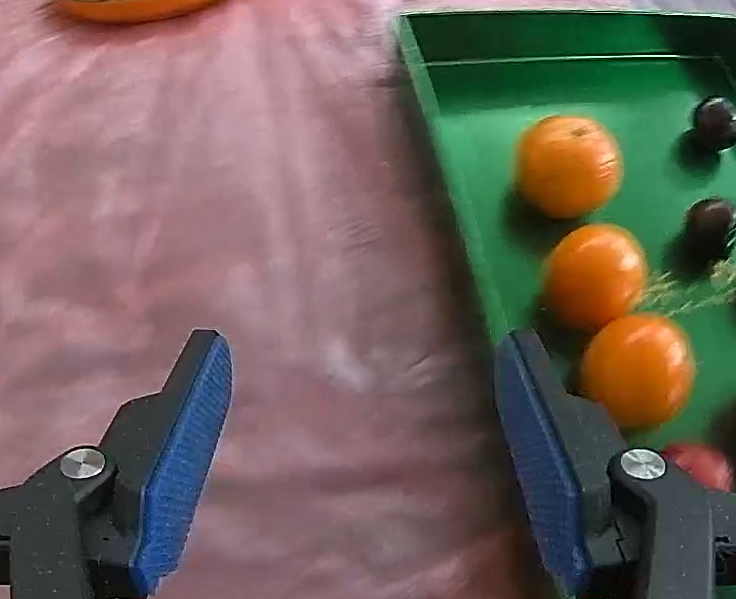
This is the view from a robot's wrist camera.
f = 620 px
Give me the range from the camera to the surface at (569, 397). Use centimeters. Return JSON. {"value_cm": 9.4}
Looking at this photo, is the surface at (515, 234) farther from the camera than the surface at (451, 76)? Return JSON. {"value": false}
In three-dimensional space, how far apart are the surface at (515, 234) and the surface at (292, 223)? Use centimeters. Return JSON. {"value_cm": 9.2}
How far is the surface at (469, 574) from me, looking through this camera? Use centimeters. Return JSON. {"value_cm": 18.5}
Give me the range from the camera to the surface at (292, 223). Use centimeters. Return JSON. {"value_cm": 24.4}
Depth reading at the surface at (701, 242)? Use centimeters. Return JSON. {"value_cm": 24.6}
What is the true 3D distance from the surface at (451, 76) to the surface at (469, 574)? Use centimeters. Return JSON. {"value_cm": 23.0}
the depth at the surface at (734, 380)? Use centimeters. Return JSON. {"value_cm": 22.0}
